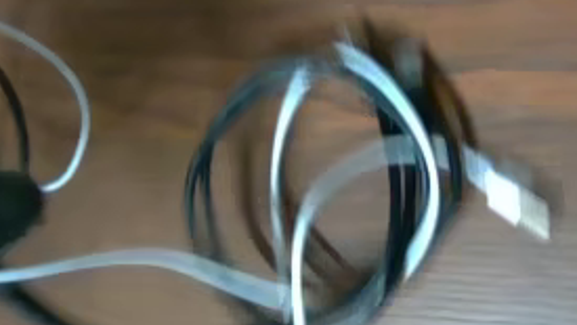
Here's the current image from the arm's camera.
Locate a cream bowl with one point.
This photo doesn't show any cream bowl.
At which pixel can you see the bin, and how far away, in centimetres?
I can't see the bin here.
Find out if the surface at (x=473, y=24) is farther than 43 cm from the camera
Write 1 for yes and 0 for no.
0
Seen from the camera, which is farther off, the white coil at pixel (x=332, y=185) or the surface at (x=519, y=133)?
The white coil at pixel (x=332, y=185).
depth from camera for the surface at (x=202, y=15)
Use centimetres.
About 32.9 cm.
